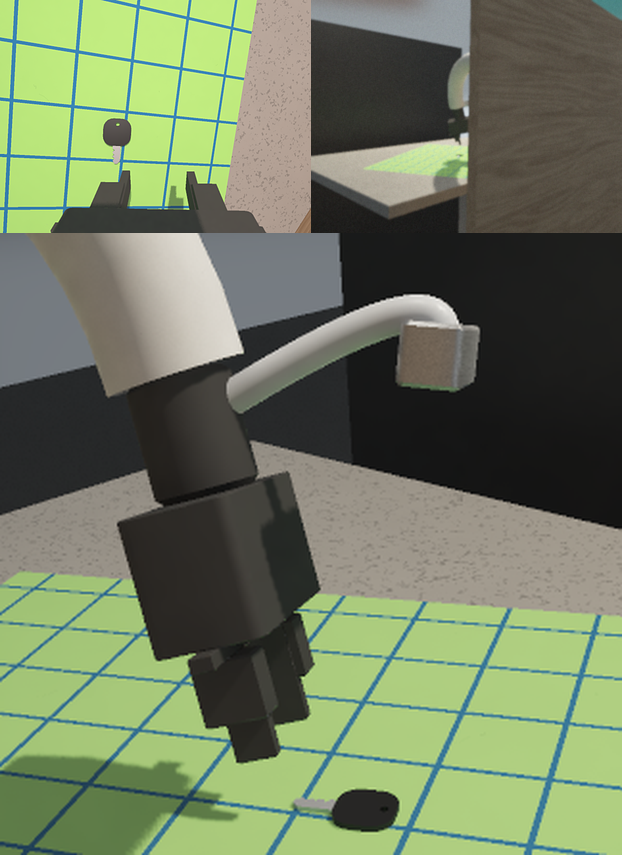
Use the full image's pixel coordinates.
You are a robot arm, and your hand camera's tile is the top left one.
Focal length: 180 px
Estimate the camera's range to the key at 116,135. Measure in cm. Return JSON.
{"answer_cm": 18.5}
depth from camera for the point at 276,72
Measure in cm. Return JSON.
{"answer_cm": 21.8}
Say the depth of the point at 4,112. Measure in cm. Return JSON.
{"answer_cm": 16.5}
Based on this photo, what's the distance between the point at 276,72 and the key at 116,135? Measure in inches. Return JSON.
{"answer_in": 7.9}
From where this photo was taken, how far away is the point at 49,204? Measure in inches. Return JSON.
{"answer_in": 7.2}
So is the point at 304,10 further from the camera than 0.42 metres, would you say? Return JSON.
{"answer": false}
